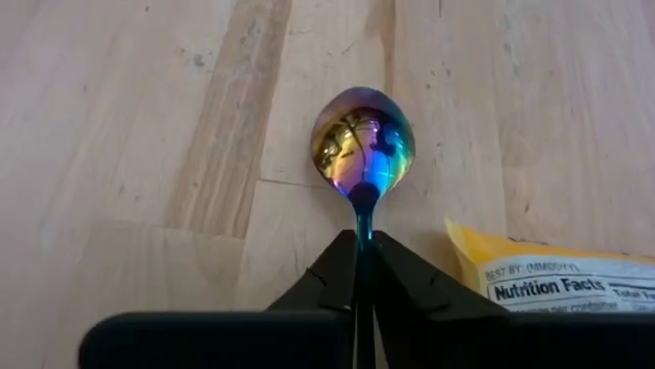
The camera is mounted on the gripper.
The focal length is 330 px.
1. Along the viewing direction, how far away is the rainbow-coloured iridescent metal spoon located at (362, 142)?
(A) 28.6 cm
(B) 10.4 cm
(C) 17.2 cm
B
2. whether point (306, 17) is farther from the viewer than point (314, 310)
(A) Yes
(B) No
A
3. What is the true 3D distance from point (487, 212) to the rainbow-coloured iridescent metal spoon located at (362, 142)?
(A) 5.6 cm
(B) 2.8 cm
A
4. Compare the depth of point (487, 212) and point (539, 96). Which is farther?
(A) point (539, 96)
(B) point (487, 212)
A
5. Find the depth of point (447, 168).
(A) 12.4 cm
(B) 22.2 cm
A
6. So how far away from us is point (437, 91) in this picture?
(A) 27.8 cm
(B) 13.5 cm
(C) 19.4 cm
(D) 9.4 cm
B
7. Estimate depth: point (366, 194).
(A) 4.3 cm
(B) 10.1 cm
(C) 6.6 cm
B
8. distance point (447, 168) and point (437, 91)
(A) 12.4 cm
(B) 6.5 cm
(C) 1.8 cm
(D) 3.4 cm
D
